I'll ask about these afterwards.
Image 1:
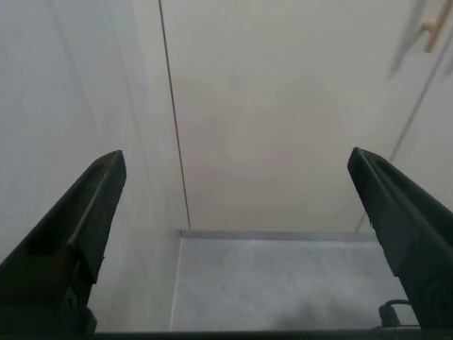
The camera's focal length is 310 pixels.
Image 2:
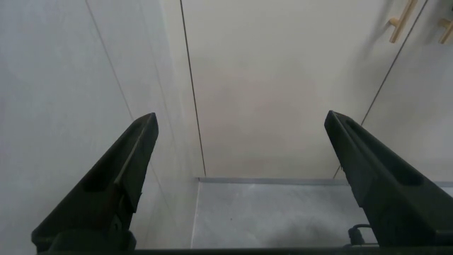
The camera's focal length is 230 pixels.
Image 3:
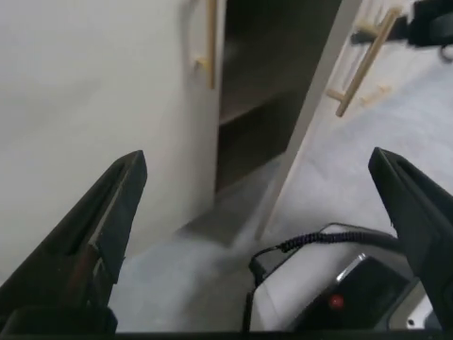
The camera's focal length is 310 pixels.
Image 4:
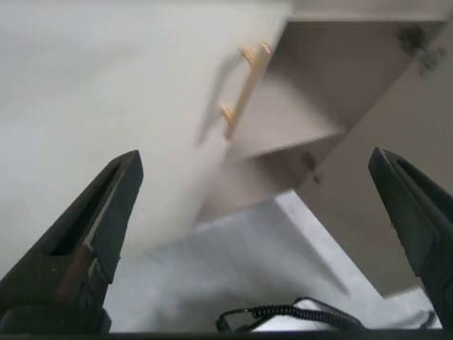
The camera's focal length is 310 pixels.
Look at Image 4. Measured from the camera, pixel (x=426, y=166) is six hundred forty-two millimetres away.
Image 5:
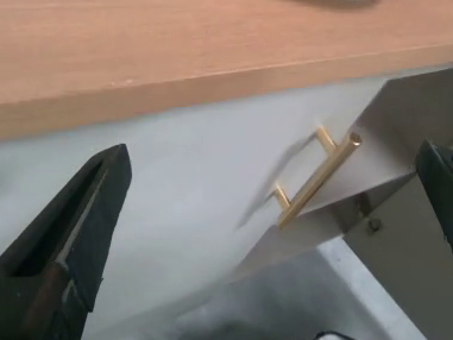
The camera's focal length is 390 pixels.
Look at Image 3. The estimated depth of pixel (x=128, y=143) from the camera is five hundred four millimetres.
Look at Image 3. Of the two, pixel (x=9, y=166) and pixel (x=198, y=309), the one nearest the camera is pixel (x=9, y=166).
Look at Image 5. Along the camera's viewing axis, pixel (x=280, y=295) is eight hundred eighty-nine millimetres out.
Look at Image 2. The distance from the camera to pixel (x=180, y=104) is five hundred seventy millimetres.
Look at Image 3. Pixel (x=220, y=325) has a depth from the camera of seven hundred thirty millimetres.
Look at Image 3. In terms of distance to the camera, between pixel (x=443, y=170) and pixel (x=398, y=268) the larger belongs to pixel (x=443, y=170).
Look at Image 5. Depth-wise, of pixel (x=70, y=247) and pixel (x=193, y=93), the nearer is pixel (x=70, y=247).
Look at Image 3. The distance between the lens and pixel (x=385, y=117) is one thousand one hundred fifty millimetres.
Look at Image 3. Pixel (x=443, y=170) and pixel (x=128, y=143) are one thousand one hundred eight millimetres apart.
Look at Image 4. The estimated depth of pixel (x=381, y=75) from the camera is six hundred ninety millimetres.
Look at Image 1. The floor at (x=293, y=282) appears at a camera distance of seven hundred thirty-two millimetres.
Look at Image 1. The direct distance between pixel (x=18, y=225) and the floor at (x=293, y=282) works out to six hundred sixty-nine millimetres.
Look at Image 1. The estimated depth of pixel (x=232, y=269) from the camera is seven hundred forty-six millimetres.
